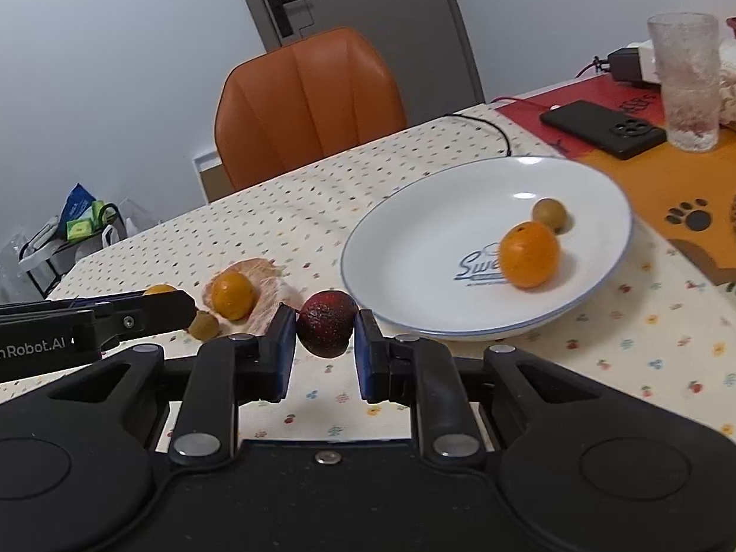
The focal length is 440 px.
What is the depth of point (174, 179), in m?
2.039
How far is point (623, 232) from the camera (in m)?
0.220
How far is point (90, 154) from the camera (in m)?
1.947
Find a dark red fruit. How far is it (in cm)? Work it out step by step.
Position in the image: (326, 323)
Edge pixels: (318, 357), (332, 289)
Span in the image = sqrt((332 - 318)^2 + (357 - 289)^2) = 69 px
Physical span ≈ 2.2 cm
Depth = focal length * physical span / span in the image = 440 * 2.2 / 69 = 14.0 cm
